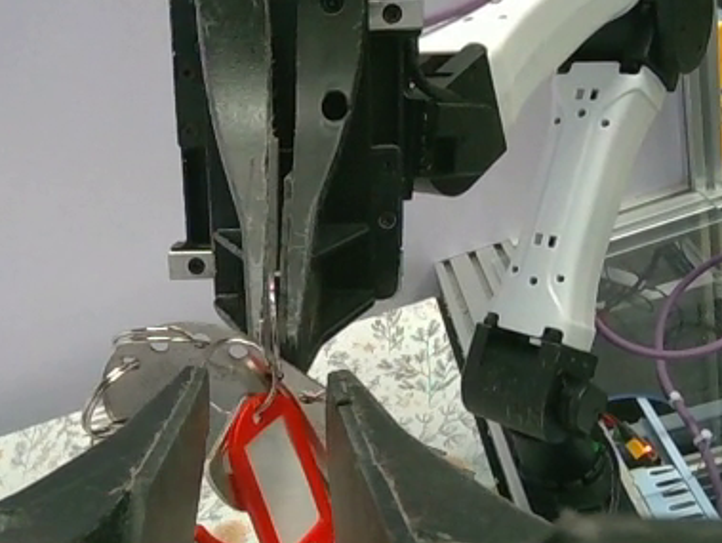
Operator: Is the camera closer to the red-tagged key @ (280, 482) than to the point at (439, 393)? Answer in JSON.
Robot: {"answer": true}
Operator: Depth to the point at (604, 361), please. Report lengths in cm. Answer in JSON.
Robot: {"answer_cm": 68.9}
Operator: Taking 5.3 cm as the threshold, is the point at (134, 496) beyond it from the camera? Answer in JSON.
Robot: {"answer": true}
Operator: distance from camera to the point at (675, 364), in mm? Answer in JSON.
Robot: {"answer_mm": 656}
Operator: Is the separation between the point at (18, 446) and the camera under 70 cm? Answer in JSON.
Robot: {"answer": false}
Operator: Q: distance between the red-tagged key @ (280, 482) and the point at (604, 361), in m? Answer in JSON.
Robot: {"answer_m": 0.577}
